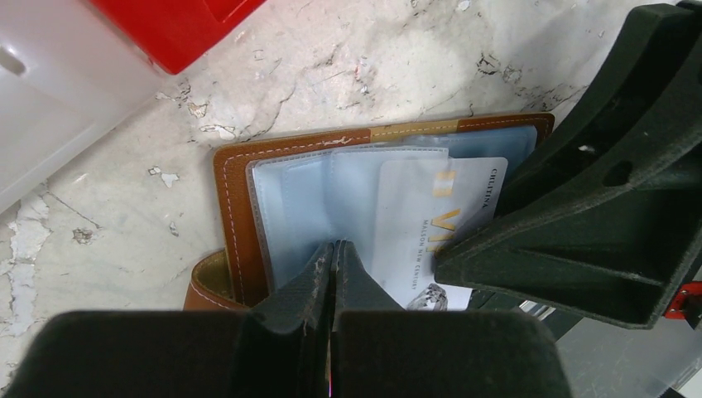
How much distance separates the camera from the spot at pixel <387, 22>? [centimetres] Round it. 13 centimetres
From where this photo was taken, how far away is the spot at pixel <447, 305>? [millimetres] 182 millimetres
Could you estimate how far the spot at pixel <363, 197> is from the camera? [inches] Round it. 6 inches
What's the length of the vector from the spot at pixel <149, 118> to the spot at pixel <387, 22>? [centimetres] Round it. 9 centimetres
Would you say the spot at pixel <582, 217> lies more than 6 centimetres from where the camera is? yep
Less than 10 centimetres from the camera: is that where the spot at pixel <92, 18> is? yep
